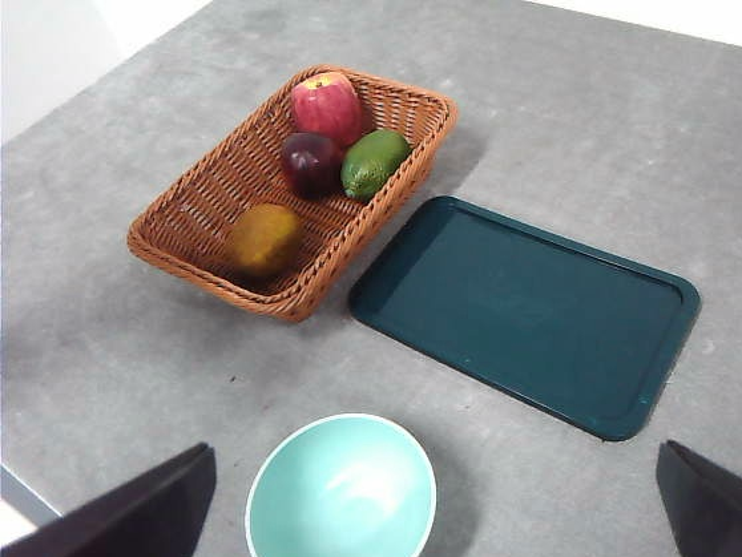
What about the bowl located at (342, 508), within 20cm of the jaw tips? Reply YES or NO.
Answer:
NO
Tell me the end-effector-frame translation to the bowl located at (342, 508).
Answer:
left 6.7cm, then down 21.1cm, then forward 24.7cm
